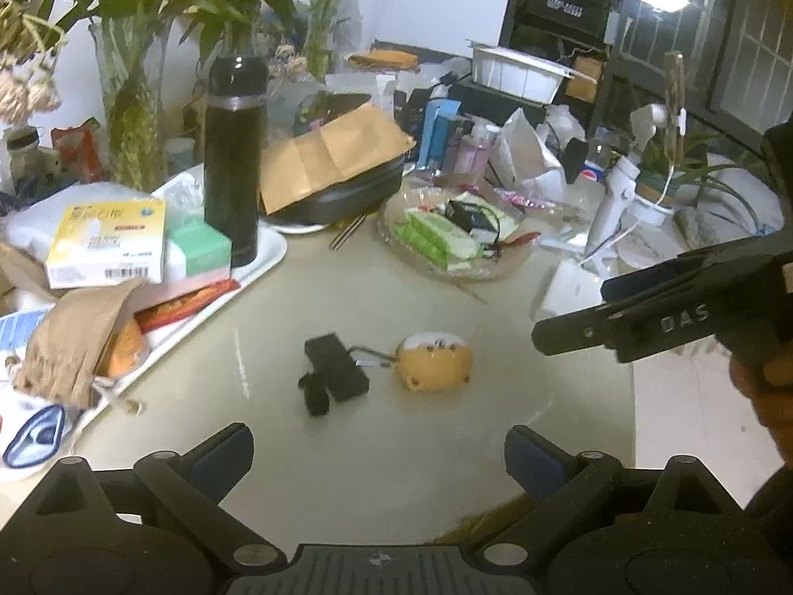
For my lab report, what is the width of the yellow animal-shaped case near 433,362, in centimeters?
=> Approx. 6.9 cm
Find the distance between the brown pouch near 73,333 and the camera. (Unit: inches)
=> Approx. 10.3 in
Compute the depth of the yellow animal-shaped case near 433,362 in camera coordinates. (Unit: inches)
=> Approx. 14.2 in
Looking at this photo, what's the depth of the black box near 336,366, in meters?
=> Approx. 0.370 m
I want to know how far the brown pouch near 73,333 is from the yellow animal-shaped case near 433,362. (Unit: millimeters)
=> Approx. 297 mm
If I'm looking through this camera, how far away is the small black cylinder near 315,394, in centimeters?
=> Approx. 34.2 cm
